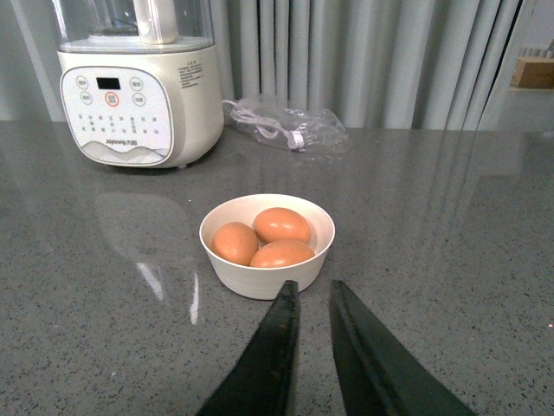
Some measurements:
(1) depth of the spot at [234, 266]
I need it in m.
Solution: Maybe 0.259 m.
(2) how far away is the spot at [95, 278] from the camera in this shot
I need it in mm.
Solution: 314 mm, roughly.
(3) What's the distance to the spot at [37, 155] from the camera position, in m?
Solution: Close to 0.582 m.
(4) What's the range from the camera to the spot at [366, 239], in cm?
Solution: Roughly 36.7 cm.
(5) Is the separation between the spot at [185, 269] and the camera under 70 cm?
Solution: Yes
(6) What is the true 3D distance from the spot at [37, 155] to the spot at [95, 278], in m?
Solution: Just about 0.395 m.
